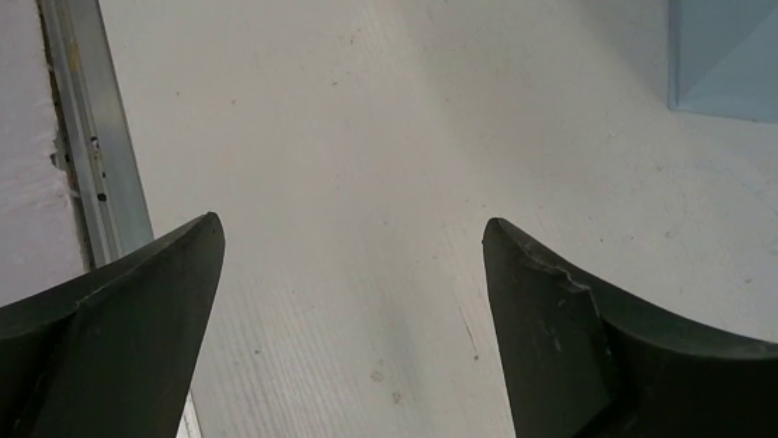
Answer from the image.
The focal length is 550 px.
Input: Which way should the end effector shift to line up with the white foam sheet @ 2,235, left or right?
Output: For the white foam sheet @ 2,235, it's left.
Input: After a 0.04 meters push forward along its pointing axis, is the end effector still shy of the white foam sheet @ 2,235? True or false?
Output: True
